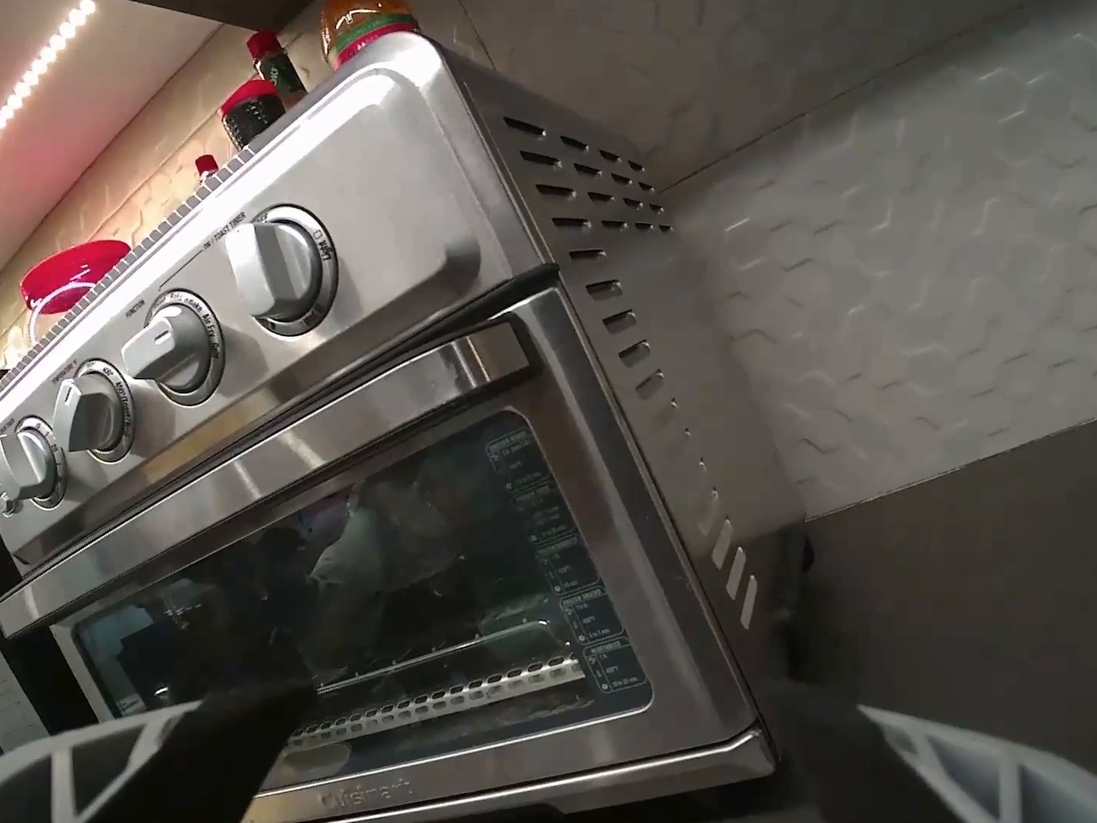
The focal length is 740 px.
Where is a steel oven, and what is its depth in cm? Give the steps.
Pixel: (516, 538)
Opposite edges: (177, 242), (686, 786)
Size in the image = √((686 - 177)² + (786 - 242)²) = 745 px
Physical size ≈ 31.8 cm
Distance from the camera = focal length · physical size / size in the image = 740 · 31.8 / 745 = 31.6 cm
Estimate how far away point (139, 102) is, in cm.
72.0
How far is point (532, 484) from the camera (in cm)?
28.6
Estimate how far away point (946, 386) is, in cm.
55.4
